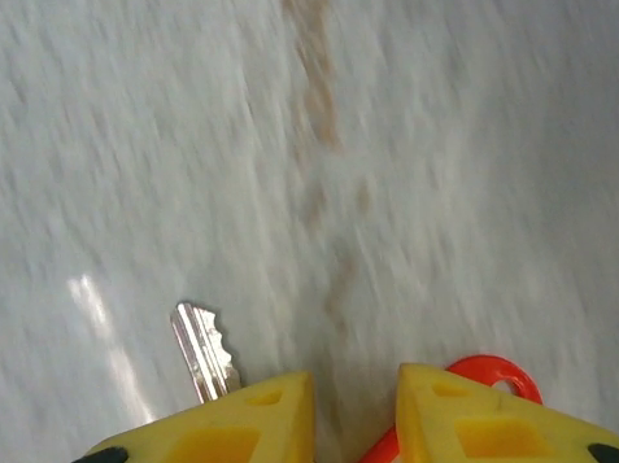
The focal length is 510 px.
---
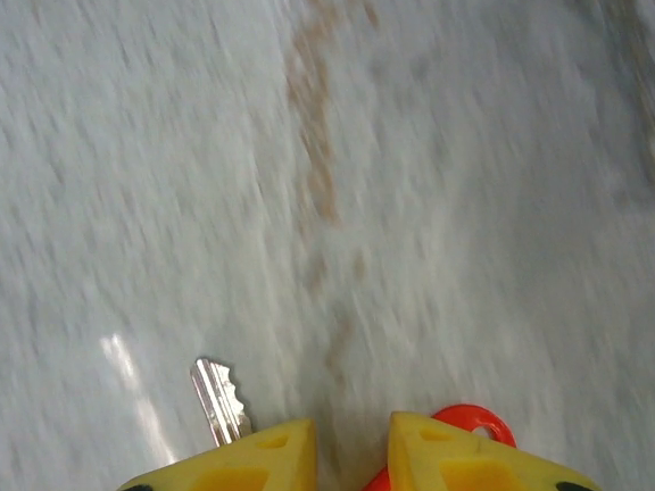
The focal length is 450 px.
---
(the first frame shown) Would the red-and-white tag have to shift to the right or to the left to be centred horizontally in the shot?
Left.

